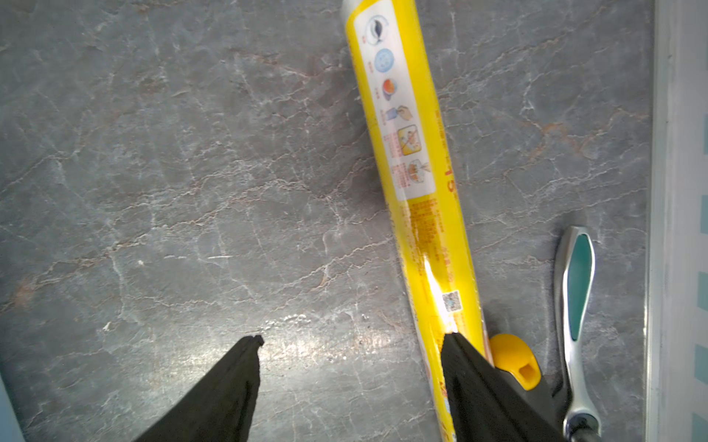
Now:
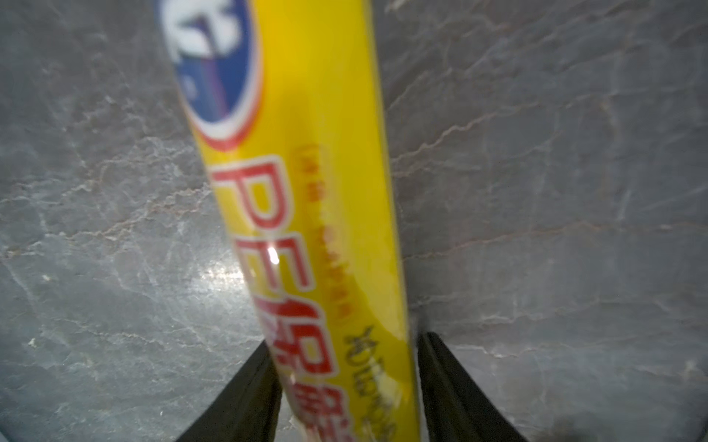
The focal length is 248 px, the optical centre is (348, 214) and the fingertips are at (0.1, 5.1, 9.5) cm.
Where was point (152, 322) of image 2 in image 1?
[215, 286]
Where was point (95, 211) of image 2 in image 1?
[193, 207]
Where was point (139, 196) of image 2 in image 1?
[225, 194]
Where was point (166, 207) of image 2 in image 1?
[241, 199]
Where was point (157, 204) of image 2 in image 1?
[235, 198]
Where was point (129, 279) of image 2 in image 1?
[205, 253]
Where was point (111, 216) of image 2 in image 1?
[203, 209]
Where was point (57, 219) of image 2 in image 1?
[164, 216]
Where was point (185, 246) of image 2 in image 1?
[249, 222]
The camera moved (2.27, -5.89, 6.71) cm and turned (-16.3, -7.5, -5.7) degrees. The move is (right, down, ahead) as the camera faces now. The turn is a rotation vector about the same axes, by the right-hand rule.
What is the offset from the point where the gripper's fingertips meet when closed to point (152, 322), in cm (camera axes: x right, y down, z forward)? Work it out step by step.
In image 1: (215, 286)
Lens distortion: small
Corrected for the turn = (215, 286) rotated by (16.3, 7.5, 5.7) degrees = (255, 201)
Disparity in y = 201 - 322 = -121 px
Pixels from centre = 201 - 214 = -13 px
Depth = (focal length * move down - pixels from centre * move ahead) / disparity = (248 * (-5.89) - (-13) * 6.71) / (-121) = (-1460.72 - (-87.23)) / (-121) = -1373.49 / (-121) = 11.4 cm
Right of the camera ~ -9.1 cm
Down from the camera ~ 4.6 cm
Offset = (right, down, depth) - fingertips = (-9.1, 4.6, 11.4) - (0.1, 5.1, 9.5) = (-9.2, -0.5, 1.9) cm
If I closed now, would that point be between the fingertips? no
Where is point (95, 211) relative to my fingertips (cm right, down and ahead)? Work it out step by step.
In image 1: (193, 207)
Lens distortion: small
Corrected for the turn = (193, 207) rotated by (16.3, 7.5, 5.7) degrees = (233, 123)
Disparity in x = 233 - 95 = 138 px
Pixels from centre = 233 - 348 = -115 px
Depth = (focal length * move right - pixels from centre * move ahead) / disparity = (248 * 2.27 - (-115) * 6.71) / 138 = (562.96 - (-771.65)) / 138 = 1334.61 / 138 = 9.7 cm
Right of the camera = (x - centre x) * depth / focal length = (95 - 348) * 9.7 / 248 = -9.9 cm
Down from the camera = (y - centre y) * depth / focal length = (211 - 214) * 9.7 / 248 = -0.1 cm
Offset = (right, down, depth) - fingertips = (-9.9, -0.1, 9.7) - (0.1, 5.1, 9.5) = (-10.0, -5.2, 0.2) cm
If I closed now, would that point be between the fingertips? no
